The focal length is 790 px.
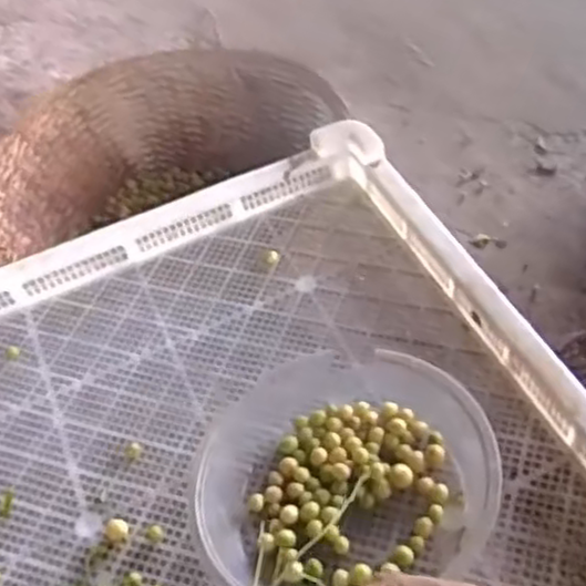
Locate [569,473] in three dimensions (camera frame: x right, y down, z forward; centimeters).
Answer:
(24.2, 15.9, 67.4)

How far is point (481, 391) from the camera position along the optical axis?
74.3 cm

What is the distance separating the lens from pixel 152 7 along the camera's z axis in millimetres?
2489

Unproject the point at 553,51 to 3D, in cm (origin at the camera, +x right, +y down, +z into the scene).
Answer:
(69.0, -64.2, 203.6)

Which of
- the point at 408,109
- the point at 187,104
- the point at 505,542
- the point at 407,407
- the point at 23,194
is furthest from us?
the point at 408,109

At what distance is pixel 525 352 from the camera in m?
0.72

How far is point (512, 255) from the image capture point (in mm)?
1407

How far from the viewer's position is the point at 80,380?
2.792ft

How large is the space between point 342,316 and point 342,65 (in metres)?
1.34

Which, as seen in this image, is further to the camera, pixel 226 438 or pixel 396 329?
pixel 396 329

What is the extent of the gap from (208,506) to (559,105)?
1.46 metres

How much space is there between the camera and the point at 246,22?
2309 mm

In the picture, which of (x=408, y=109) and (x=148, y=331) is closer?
(x=148, y=331)

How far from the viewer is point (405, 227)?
2.938 feet

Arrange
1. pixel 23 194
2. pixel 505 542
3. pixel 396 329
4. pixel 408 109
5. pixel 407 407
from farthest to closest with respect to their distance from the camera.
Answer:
pixel 408 109 > pixel 23 194 > pixel 396 329 > pixel 407 407 > pixel 505 542

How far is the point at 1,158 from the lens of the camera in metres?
1.37

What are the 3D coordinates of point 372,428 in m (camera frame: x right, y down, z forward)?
(0.073, 0.124, 0.722)

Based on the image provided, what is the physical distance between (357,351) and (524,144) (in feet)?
3.23

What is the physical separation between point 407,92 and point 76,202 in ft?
2.71

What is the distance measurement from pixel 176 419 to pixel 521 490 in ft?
1.11

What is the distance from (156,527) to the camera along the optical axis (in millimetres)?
708

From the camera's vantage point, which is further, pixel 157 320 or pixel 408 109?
pixel 408 109

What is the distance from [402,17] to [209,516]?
2017 mm
